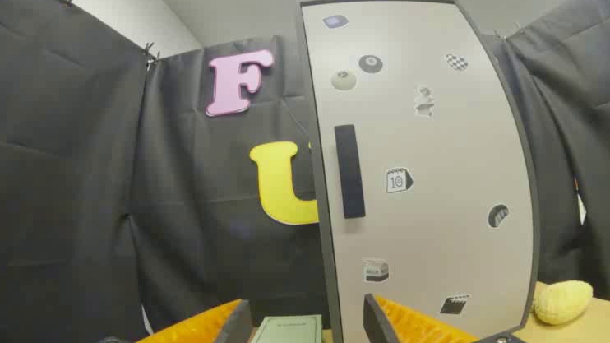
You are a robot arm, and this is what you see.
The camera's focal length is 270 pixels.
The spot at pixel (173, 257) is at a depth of 832mm.
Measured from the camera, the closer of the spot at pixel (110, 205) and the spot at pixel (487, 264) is the spot at pixel (487, 264).
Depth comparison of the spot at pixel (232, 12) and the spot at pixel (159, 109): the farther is the spot at pixel (232, 12).
